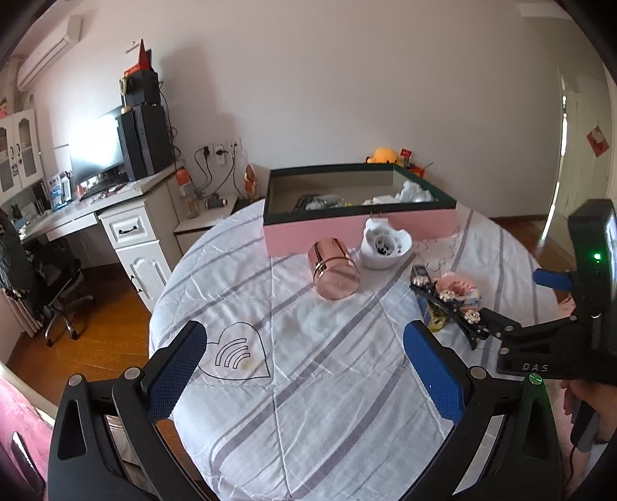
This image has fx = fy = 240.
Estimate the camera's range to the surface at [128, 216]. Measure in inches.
32.3
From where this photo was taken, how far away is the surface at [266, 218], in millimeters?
284
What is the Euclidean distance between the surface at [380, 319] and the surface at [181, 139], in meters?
1.438
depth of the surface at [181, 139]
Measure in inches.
45.4
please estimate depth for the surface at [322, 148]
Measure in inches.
51.2
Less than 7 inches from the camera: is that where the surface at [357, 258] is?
No
